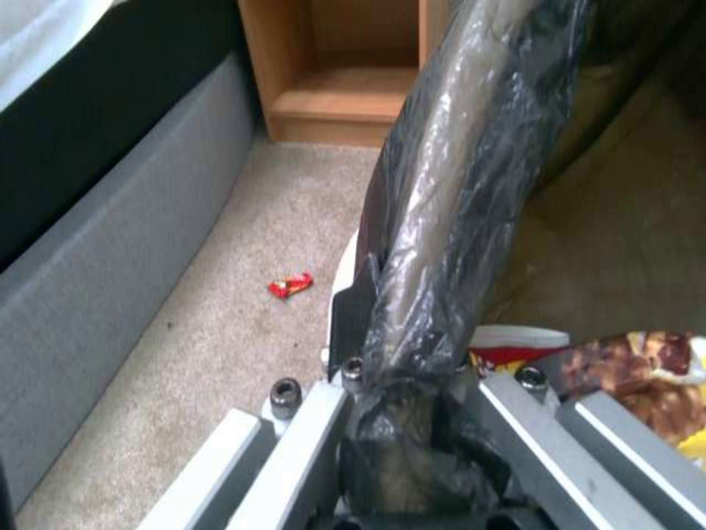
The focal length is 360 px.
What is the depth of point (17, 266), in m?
0.465
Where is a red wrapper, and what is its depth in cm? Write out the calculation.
Location: (290, 285)
Edge pixels: (270, 293), (313, 279)
Span in the image = √((313 - 270)² + (293 - 279)²) = 45 px
Real span ≈ 8.2 cm
Distance = focal length × real span / span in the image = 360 × 8.2 / 45 = 65.6 cm
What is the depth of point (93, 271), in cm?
54.4
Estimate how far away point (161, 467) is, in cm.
51.2
